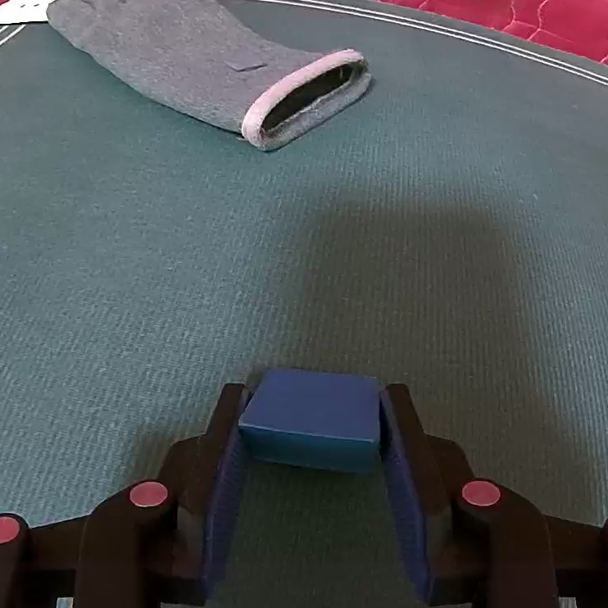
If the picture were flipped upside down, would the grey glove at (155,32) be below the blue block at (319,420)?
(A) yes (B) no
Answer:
A
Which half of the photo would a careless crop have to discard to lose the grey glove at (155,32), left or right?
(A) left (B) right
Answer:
A
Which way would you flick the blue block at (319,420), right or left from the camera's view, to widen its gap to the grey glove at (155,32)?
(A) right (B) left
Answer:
A
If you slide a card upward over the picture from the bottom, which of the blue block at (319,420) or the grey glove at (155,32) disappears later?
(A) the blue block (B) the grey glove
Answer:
B
